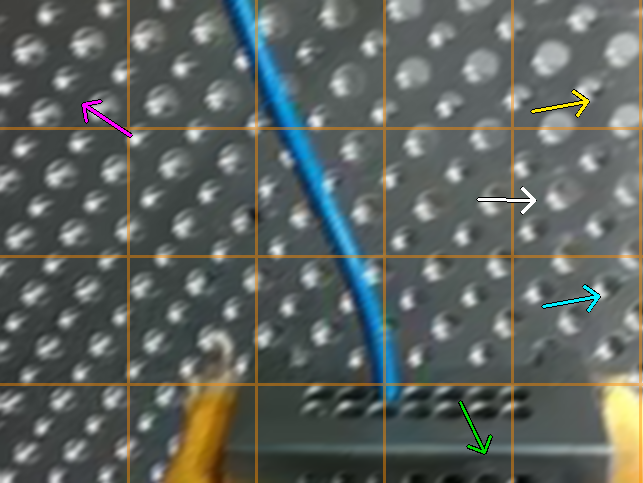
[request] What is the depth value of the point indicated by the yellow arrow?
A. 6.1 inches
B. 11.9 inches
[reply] B
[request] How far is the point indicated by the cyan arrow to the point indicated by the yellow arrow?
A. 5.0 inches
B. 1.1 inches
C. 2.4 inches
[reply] C
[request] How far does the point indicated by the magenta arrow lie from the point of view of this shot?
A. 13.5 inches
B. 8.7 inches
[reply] A
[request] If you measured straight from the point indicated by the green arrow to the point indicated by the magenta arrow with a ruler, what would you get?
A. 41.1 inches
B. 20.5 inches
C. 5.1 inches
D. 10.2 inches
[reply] D
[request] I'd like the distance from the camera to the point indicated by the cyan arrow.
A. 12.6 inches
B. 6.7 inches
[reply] A
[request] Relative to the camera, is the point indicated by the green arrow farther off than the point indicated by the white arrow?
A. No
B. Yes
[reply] A
